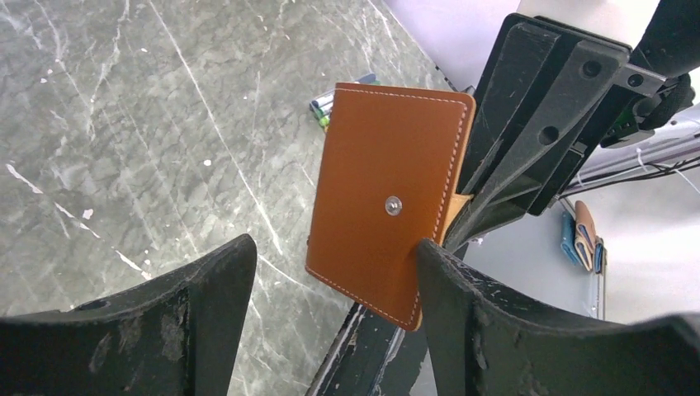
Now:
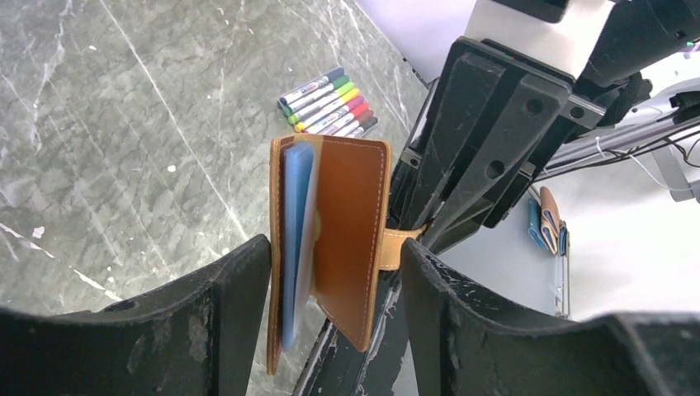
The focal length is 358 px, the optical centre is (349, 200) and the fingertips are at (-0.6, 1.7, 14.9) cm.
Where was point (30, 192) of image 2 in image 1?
[83, 177]
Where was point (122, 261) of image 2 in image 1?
[158, 245]
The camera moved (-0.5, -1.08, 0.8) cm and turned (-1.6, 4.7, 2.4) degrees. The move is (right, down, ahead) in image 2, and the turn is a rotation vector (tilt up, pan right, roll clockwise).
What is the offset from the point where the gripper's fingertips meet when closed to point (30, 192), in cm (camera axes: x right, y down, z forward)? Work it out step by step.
In image 1: (83, 177)
Lens distortion: small
Corrected for the turn = (83, 177) rotated by (1.6, -4.7, -2.4) degrees = (33, 178)
Shift in y = 178 − 192 = -14 px
Pixels from centre = 178 − 200 = -22 px
Depth = (focal length × move down − pixels from centre × move ahead) / shift = (358 × (-1.08) − (-22) × 0.8) / (-14) = (-386.64 − (-17.6)) / (-14) = -369.04 / (-14) = 26.4 cm
Right of the camera ≈ -23.9 cm
Down from the camera ≈ -0.6 cm
From the fingertips = (right, down, depth) − fingertips = (-23.9, -0.6, 26.4) − (-0.6, 1.7, 14.9) = (-23.3, -2.3, 11.5) cm
Is that point where the fingertips would close? no
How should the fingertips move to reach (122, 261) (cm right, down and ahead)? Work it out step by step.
In image 1: (158, 245)
Lens distortion: small
Corrected for the turn = (158, 245) rotated by (1.6, -4.7, -2.4) degrees = (121, 246)
Shift in y = 246 − 261 = -15 px
Pixels from centre = 246 − 200 = 46 px
Depth = (focal length × move down − pixels from centre × move ahead) / shift = (358 × (-1.08) − 46 × 0.8) / (-15) = (-386.64 − 36.8) / (-15) = -423.44 / (-15) = 28.2 cm
Right of the camera ≈ -18.1 cm
Down from the camera ≈ 4.9 cm
From the fingertips = (right, down, depth) − fingertips = (-18.1, 4.9, 28.2) − (-0.6, 1.7, 14.9) = (-17.5, 3.2, 13.3) cm
Is that point where the fingertips would close? no
